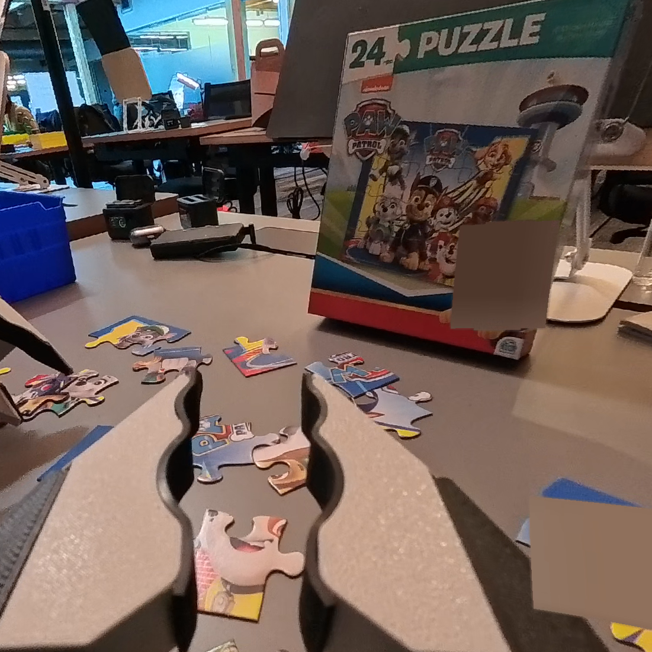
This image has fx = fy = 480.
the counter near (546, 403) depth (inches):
12.9
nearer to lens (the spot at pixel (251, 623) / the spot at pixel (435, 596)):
spot at pixel (435, 596)
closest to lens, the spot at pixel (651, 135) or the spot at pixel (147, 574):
spot at pixel (147, 574)
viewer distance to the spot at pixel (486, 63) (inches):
14.6
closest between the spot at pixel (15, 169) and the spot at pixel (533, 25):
spot at pixel (533, 25)
